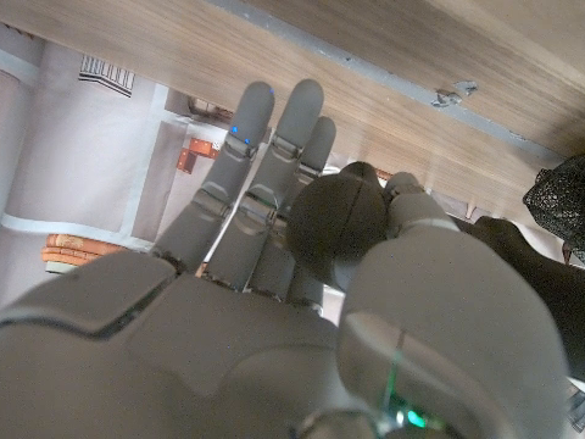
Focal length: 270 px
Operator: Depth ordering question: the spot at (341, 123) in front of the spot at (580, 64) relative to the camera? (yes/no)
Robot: No
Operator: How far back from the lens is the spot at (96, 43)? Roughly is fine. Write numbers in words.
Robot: Thirteen inches
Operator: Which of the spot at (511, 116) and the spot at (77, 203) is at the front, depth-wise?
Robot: The spot at (511, 116)
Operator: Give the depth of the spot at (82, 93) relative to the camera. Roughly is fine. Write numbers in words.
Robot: Sixteen inches
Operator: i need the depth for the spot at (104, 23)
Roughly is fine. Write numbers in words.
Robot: Eleven inches
